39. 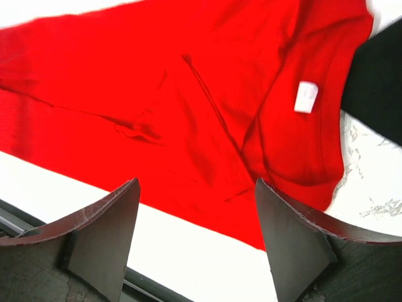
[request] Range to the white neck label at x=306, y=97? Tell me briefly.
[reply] Around 21.6 cm.
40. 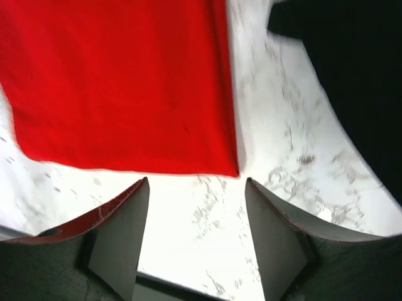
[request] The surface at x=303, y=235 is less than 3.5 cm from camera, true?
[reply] no
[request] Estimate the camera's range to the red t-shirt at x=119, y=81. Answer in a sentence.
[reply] The red t-shirt at x=119, y=81 sits about 21.2 cm away.
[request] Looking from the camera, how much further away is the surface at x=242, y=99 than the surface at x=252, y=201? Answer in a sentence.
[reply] Depth difference is 5.5 cm.
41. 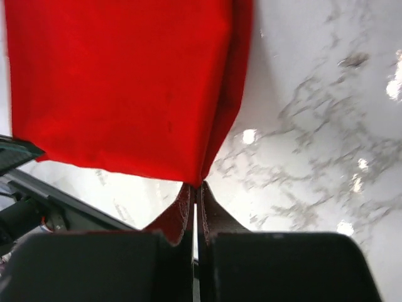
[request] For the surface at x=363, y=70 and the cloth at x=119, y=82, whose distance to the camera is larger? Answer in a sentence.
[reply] It would be the cloth at x=119, y=82.
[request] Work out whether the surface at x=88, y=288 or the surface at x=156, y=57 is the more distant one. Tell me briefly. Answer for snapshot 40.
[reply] Farther: the surface at x=156, y=57
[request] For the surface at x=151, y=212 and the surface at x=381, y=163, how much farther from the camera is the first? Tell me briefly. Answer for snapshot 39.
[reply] 11.0 cm more distance.
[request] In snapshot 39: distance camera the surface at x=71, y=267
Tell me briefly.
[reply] Looks like 7.0 cm.
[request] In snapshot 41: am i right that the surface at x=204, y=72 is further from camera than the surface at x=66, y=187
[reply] no
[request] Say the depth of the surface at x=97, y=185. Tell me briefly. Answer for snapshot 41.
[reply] Estimated at 34.2 cm.
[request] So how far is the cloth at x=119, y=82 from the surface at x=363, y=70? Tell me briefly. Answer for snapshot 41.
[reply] Around 17.7 cm, point to point.
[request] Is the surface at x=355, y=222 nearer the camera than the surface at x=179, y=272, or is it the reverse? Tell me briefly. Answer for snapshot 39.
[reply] the surface at x=355, y=222
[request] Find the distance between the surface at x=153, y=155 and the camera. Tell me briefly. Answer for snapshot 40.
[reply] Somewhere near 23.3 cm.
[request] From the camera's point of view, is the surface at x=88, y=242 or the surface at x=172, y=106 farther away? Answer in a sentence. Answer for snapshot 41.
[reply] It would be the surface at x=172, y=106.
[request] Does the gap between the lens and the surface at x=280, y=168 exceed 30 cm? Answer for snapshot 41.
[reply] no
